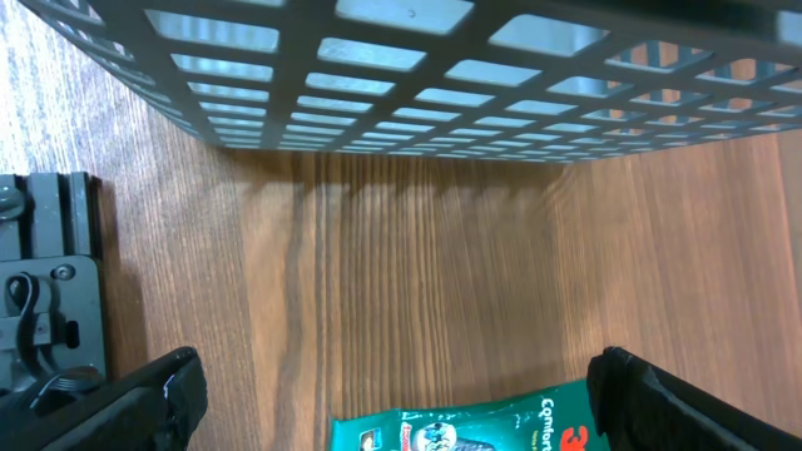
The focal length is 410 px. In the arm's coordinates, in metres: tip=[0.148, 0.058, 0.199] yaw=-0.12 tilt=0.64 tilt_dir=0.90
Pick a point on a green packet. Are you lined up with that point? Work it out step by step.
Green packet: pixel (539, 421)
Spot straight below the gripper: (292, 293)
Offset right in the image ≈ 0.204 m
Offset up in the image ≈ -0.110 m
Image right, in the arm's axes = (cos(yaw), sin(yaw)) = (cos(-0.12), sin(-0.12)) = (0.993, -0.120)
Image up, in the arm's axes = (-sin(yaw), cos(yaw)) = (0.120, 0.993)
Move = offset right · image right + offset up · image up = 0.204 · (0.993, -0.120) + (-0.110) · (0.120, 0.993) = (0.189, -0.134) m
Goal = tip + move = (0.148, 0.058) + (0.189, -0.134) = (0.337, -0.076) m
Distance to move = √(0.189² + (-0.134)²) = 0.232 m
Lined up (within 0.02 m)? 0.232 ≥ 0.02, so no
